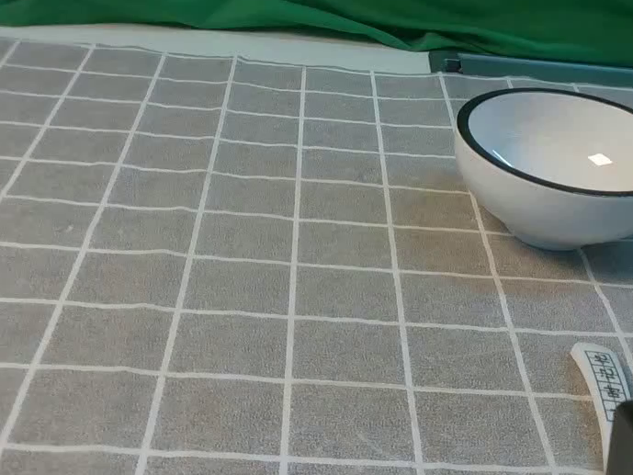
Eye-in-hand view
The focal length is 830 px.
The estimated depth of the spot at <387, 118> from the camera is 0.541 m.
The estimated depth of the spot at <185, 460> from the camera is 0.301 m.
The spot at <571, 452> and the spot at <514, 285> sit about 0.102 m from each other.
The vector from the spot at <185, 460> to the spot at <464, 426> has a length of 0.106 m.
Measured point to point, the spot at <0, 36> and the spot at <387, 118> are 0.291 m apart.
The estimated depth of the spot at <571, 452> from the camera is 0.307 m.
